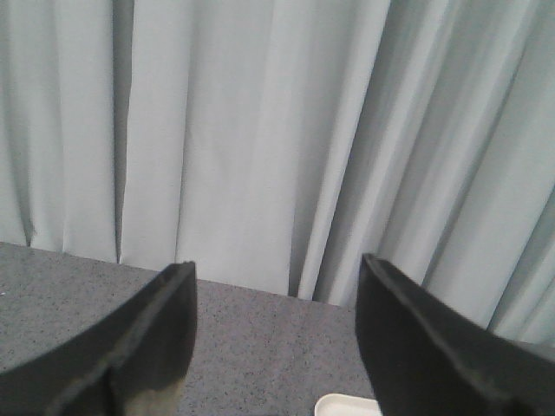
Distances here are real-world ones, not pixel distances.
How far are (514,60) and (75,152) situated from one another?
2.038 feet

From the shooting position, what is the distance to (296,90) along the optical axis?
57.6cm

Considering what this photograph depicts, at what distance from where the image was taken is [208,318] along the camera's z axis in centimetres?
61.1

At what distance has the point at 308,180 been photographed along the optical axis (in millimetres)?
658

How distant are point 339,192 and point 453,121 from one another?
0.20m

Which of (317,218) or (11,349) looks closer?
(11,349)

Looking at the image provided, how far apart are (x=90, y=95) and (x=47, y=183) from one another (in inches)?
6.47

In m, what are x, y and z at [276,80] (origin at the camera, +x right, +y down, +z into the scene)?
(-0.003, -0.145, 0.570)

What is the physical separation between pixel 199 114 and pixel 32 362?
0.57 metres

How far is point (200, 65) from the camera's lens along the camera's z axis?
0.58m

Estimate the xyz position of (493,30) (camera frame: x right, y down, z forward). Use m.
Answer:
(0.288, -0.211, 0.573)

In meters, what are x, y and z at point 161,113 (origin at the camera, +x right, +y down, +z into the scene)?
(-0.160, -0.104, 0.585)

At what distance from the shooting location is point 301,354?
58.7 cm

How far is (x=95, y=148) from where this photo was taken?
1.981 ft

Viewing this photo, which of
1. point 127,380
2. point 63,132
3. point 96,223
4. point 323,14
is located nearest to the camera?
point 127,380

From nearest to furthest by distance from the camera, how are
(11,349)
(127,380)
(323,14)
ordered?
(127,380) < (11,349) < (323,14)

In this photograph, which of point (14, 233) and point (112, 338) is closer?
point (112, 338)

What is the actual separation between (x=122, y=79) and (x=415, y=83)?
40.4 centimetres

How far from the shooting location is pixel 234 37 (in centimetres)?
57.1

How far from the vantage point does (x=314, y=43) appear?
1.850 feet

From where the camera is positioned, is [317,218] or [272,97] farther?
[317,218]

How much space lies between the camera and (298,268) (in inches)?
27.95

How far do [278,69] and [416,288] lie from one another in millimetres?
502
